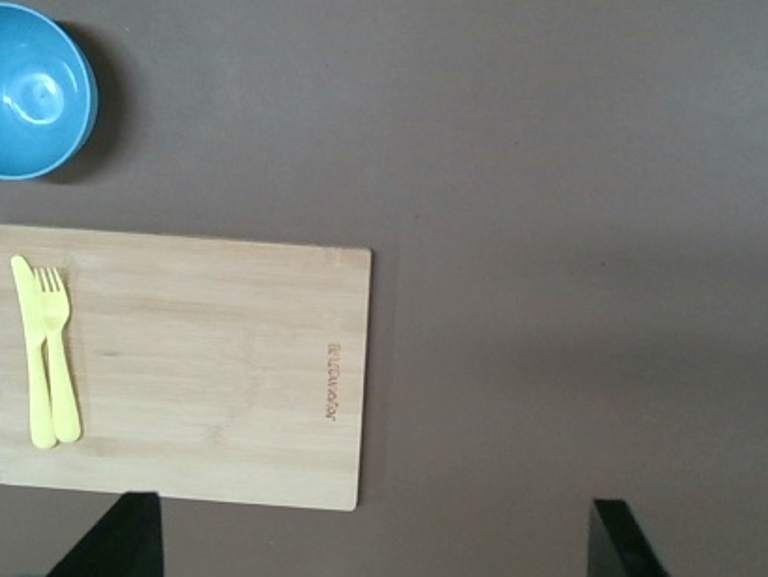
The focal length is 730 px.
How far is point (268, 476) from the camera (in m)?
0.653
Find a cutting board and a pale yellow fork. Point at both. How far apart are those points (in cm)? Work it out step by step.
Cutting board: at (218, 351), depth ≈ 63.3 cm
Pale yellow fork: at (55, 304), depth ≈ 62.3 cm
Offset in the image plane ≈ 14.5 cm
Depth offset = 63.3 - 62.3 = 1.0 cm
Total distance = sqrt(offset in the image plane^2 + depth offset^2) = sqrt(14.5^2 + 1.0^2) = 14.5 cm
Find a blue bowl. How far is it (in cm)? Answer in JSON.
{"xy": [10, 98], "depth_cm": 59.5}
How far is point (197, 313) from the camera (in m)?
0.627
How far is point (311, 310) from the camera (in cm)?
62.6
